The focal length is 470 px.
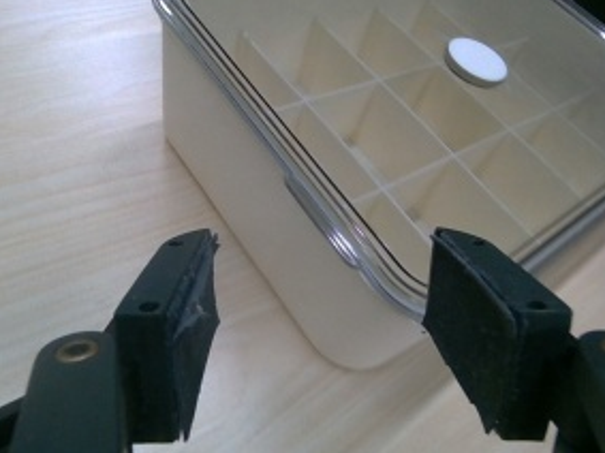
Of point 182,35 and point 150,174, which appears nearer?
point 182,35

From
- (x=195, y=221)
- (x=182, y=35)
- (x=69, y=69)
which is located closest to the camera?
(x=182, y=35)

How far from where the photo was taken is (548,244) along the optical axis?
0.198m

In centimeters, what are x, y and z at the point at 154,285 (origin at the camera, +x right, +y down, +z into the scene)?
(-2.5, 1.0, 7.8)

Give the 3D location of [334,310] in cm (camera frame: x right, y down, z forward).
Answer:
(1.3, 3.4, 18.8)

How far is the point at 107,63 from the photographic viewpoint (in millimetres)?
289

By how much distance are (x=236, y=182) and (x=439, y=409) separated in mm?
145

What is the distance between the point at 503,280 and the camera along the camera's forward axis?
8.0 centimetres

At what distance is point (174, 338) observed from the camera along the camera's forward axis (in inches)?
2.83

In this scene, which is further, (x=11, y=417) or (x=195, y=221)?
(x=195, y=221)

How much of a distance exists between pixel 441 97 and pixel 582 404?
273mm

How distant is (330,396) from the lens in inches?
8.28

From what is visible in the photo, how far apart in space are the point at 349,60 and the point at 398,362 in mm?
177

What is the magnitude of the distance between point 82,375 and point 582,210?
0.719ft

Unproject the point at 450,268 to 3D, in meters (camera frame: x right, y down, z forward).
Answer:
(0.029, 0.008, 0.093)

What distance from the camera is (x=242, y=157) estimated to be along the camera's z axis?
19.9 centimetres

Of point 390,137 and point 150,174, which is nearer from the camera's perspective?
point 150,174

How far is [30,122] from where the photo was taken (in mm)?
246

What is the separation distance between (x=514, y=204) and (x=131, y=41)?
0.266m

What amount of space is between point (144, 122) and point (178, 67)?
6.6cm

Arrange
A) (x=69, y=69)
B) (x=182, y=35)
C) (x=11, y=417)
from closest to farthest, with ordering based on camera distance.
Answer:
1. (x=11, y=417)
2. (x=182, y=35)
3. (x=69, y=69)

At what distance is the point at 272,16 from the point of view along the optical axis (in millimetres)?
271

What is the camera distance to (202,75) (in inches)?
7.90
